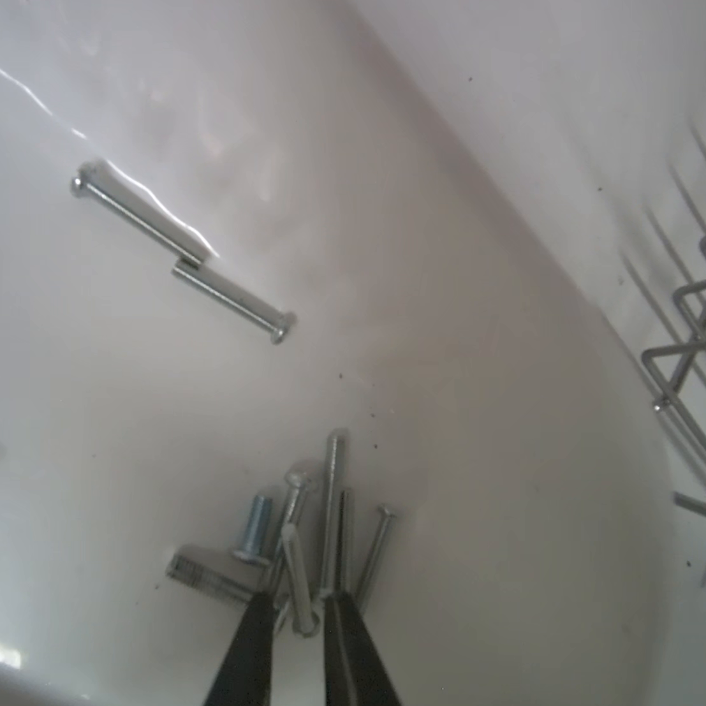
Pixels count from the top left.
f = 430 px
### If I want the fingers aimed exactly at the screw near <259, 514>, how do I shift them without going forward (centimetres)? Count right and up as positive.
-1.1, +0.3

### How much does the wrist need to advance for the fingertips to be even with the screw near <259, 514> (centimetres)?
2.5

